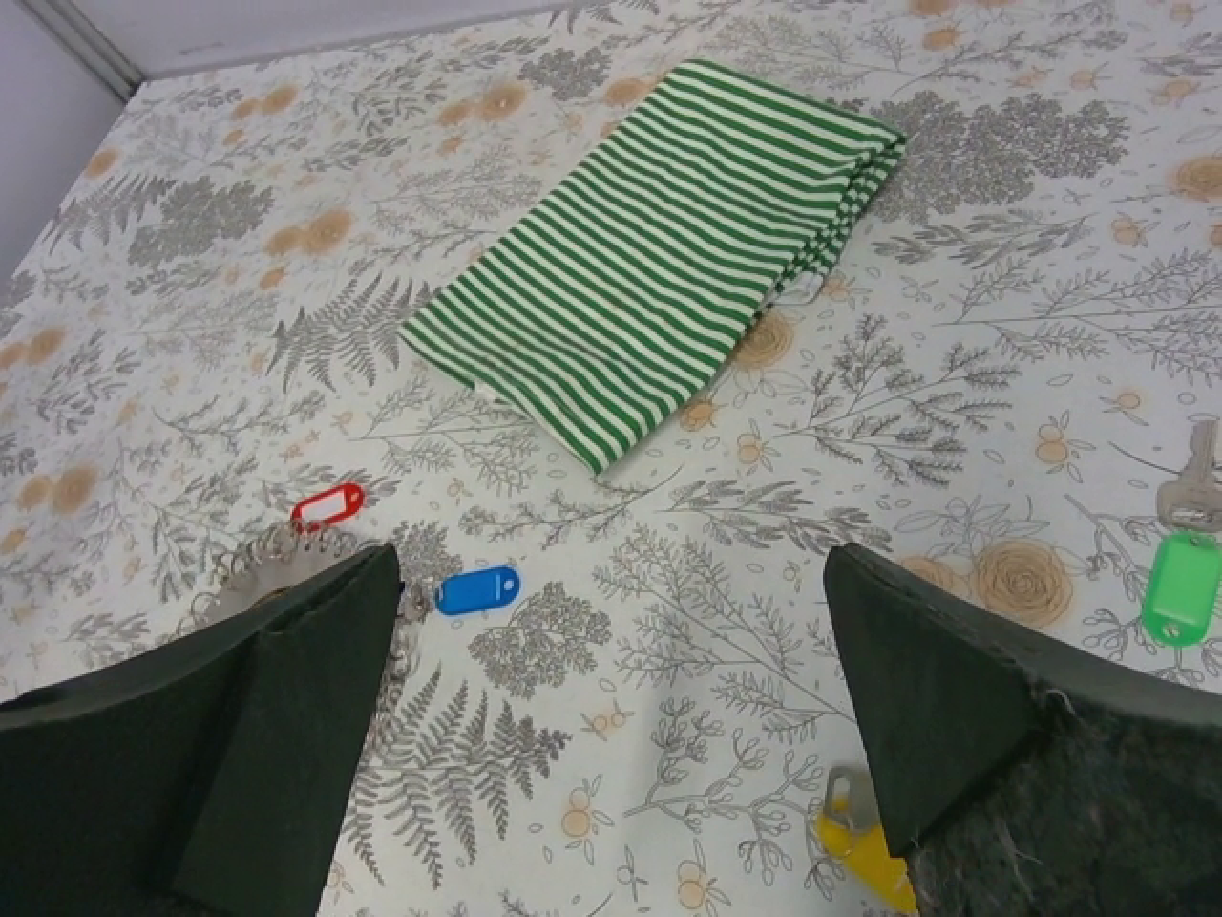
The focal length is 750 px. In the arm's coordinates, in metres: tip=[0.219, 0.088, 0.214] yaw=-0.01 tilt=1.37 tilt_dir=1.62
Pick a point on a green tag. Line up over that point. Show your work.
Green tag: at (1180, 593)
Going straight down, the gripper lands at: (769, 724)
Error right in the image ≈ 0.170 m
Error up in the image ≈ 0.041 m
Image right, in the arm's axes = (cos(yaw), sin(yaw)) = (cos(-0.01), sin(-0.01)) = (1.000, -0.010)
Image up, in the arm's axes = (-sin(yaw), cos(yaw)) = (0.010, 1.000)
Move = error right × image right + error up × image up = 0.170 × (1.000, -0.010) + 0.041 × (0.010, 1.000) = (0.170, 0.039) m
Goal = tip + move = (0.219, 0.088) + (0.170, 0.039) = (0.389, 0.127) m
Distance to move = √(0.170² + 0.039²) = 0.174 m
Lined up before the move (within 0.02 m)? 0.174 ≥ 0.02, so no
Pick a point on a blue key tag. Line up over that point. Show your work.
Blue key tag: at (482, 591)
Going straight down, the gripper lands at: (769, 724)
Error right in the image ≈ -0.144 m
Error up in the image ≈ 0.074 m
Image right, in the arm's axes = (cos(yaw), sin(yaw)) = (cos(-0.01), sin(-0.01)) = (1.000, -0.010)
Image up, in the arm's axes = (-sin(yaw), cos(yaw)) = (0.010, 1.000)
Move = error right × image right + error up × image up = -0.144 × (1.000, -0.010) + 0.074 × (0.010, 1.000) = (-0.143, 0.075) m
Goal = tip + move = (0.219, 0.088) + (-0.143, 0.075) = (0.076, 0.163) m
Distance to move = √((-0.143)² + 0.075²) = 0.161 m
Lined up before the move (within 0.02 m)? 0.161 ≥ 0.02, so no
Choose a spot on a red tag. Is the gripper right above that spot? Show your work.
Red tag: at (329, 507)
Going straight down, the gripper lands at: (769, 724)
Error right in the image ≈ -0.251 m
Error up in the image ≈ 0.137 m
Image right, in the arm's axes = (cos(yaw), sin(yaw)) = (cos(-0.01), sin(-0.01)) = (1.000, -0.010)
Image up, in the arm's axes = (-sin(yaw), cos(yaw)) = (0.010, 1.000)
Move = error right × image right + error up × image up = -0.251 × (1.000, -0.010) + 0.137 × (0.010, 1.000) = (-0.250, 0.140) m
Goal = tip + move = (0.219, 0.088) + (-0.250, 0.140) = (-0.031, 0.228) m
Distance to move = √((-0.250)² + 0.140²) = 0.287 m
Lined up (within 0.02 m)? 0.287 ≥ 0.02, so no
